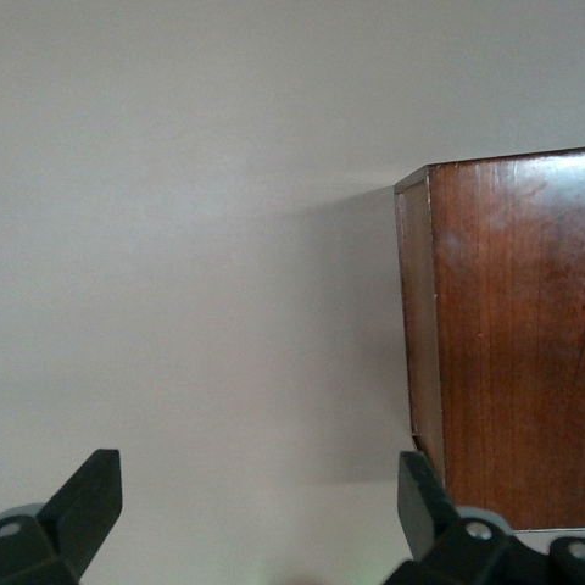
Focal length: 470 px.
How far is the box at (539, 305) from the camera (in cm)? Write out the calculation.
Physical span ≈ 33.8 cm
Edges: (534, 155), (548, 528)
Span in the image = √((548 − 534)² + (528 − 155)²) = 373 px
Distance from the camera = focal length × physical span / span in the image = 470 × 33.8 / 373 = 42.6 cm
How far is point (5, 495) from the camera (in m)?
0.726
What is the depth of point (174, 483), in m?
0.697
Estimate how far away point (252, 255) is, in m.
0.637
